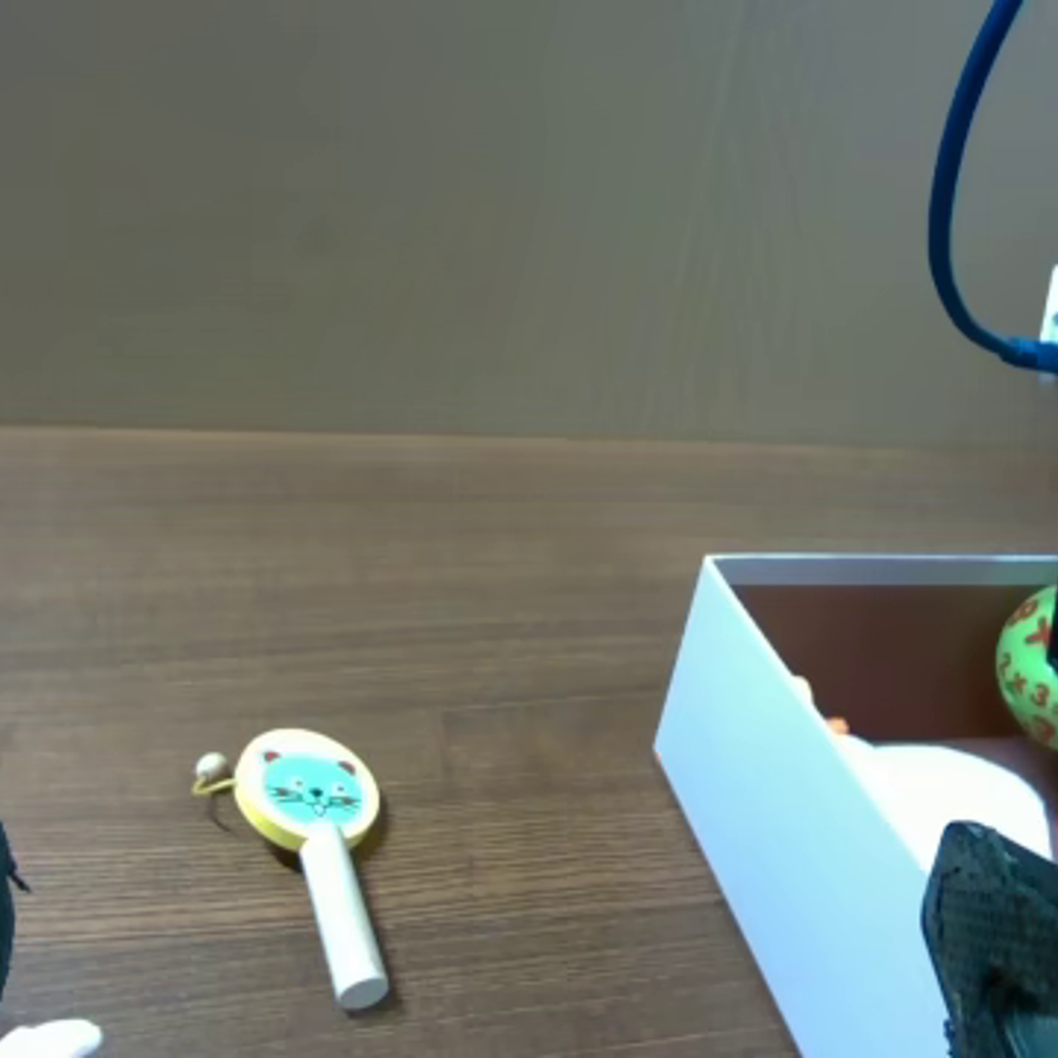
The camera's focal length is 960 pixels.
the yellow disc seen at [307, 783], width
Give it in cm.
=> 4.9
